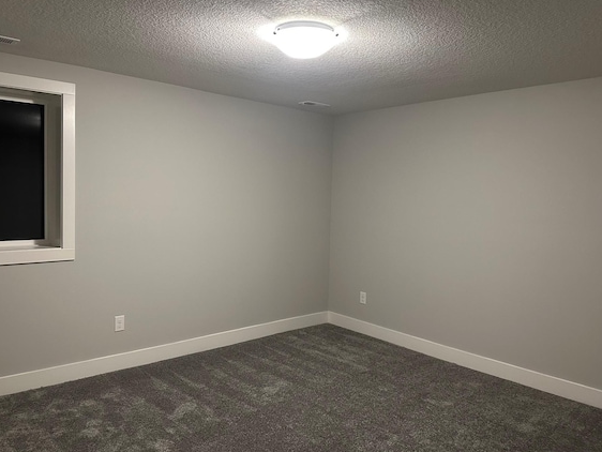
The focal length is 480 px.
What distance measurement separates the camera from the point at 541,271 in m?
3.76

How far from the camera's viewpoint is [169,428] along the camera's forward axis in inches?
114

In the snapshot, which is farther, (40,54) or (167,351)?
(167,351)

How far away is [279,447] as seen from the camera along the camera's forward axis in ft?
9.10

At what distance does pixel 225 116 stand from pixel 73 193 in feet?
5.07

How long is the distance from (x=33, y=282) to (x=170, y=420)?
1.40 meters

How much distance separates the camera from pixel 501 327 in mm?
4001

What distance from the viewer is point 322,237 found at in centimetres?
537

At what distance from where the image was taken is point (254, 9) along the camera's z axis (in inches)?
89.1

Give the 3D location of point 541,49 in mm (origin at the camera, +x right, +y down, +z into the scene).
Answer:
(1389, -1020, 2802)

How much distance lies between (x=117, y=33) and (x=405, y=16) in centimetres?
159

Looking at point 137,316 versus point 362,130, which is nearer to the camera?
point 137,316

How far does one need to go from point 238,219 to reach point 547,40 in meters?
2.92

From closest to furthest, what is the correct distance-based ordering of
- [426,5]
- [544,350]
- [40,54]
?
[426,5] → [40,54] → [544,350]

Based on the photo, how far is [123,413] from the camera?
10.1ft

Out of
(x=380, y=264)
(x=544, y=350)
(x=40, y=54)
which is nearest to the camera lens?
(x=40, y=54)

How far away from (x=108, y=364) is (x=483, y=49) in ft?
11.4

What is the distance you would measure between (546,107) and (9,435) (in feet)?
13.9

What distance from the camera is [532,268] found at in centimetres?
381

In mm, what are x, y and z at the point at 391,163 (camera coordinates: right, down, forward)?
(896, -622, 4783)

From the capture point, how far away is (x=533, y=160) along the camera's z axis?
12.4 ft

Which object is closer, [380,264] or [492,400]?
[492,400]

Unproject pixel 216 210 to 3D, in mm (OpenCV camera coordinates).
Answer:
(-779, -144, 4421)
